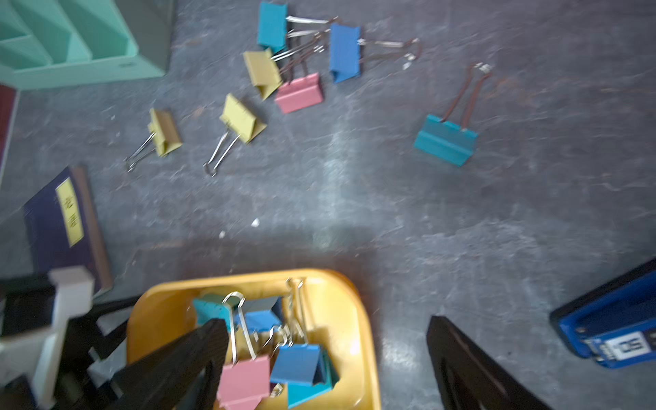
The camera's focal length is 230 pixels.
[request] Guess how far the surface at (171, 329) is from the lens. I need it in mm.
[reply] 266
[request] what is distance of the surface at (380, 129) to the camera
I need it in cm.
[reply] 25.6
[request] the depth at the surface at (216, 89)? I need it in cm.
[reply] 31.3
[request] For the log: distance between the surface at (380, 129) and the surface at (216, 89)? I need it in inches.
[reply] 8.9
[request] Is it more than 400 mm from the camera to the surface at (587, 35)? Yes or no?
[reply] No
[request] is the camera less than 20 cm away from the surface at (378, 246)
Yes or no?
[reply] No
